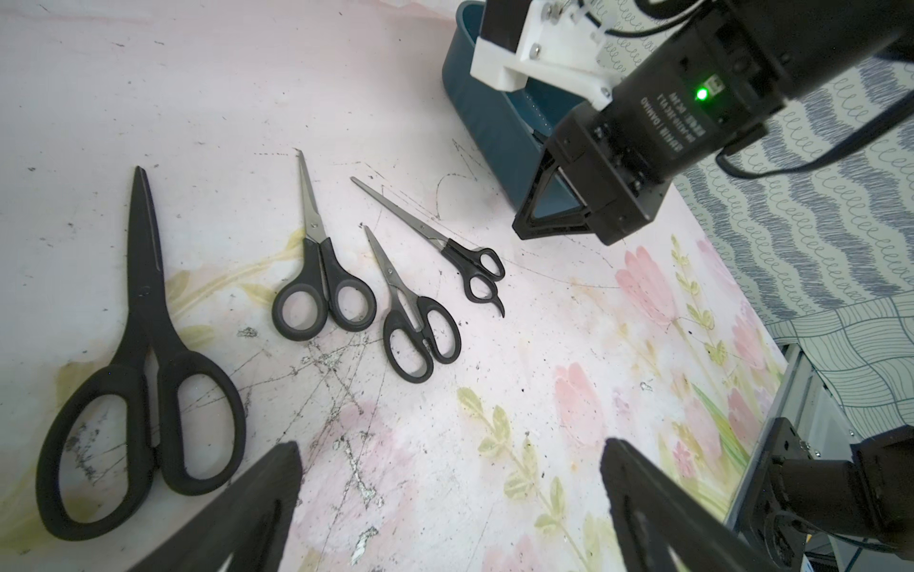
To center on the small scissors at (x=306, y=282), the arm must translate left.
Projected onto the approach axis, the distance from the fingertips to the black scissors at (x=119, y=380) comes to 0.051 meters.
Looking down the gripper's axis, the fingertips are behind the small scissors at (x=306, y=282) by 0.121 meters.
In the photo, the black scissors at (x=119, y=380) is found to the left of the gripper.
